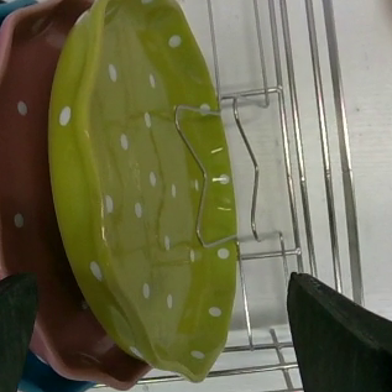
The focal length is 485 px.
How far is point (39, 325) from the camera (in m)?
0.18
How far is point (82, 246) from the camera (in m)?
0.16
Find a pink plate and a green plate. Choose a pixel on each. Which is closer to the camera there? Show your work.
Pink plate: at (8, 211), depth ≈ 18.0 cm
Green plate: at (140, 173), depth ≈ 22.4 cm
Depths: 18.0 < 22.4
Closer to the camera: pink plate
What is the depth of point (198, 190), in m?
0.29
